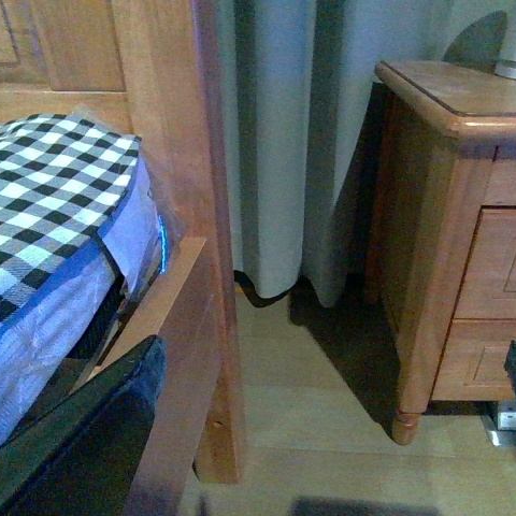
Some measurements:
**Would the hand remain short of the checked blanket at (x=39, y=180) following a 40 cm forward move along its axis? Answer yes or no.**
No

**Where is the checked blanket left-right relative to the gripper fingers, and how far (cm)?**
Left 16.5 cm

